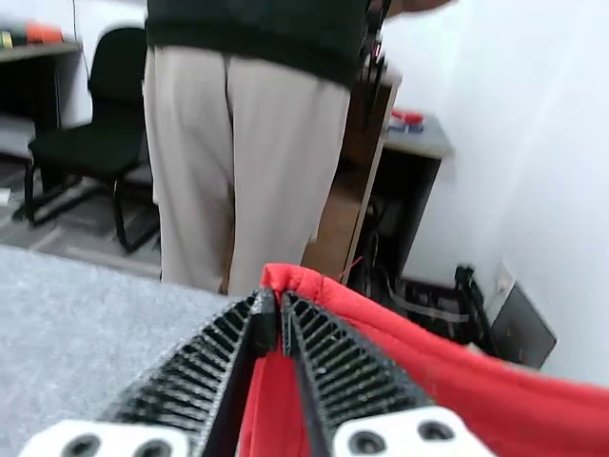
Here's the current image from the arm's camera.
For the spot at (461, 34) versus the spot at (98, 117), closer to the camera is the spot at (461, 34).
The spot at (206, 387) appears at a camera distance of 0.09 metres.
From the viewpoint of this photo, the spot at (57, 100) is 1.93 metres away.
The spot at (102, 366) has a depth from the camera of 0.45 metres.
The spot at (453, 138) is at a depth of 1.59 metres.
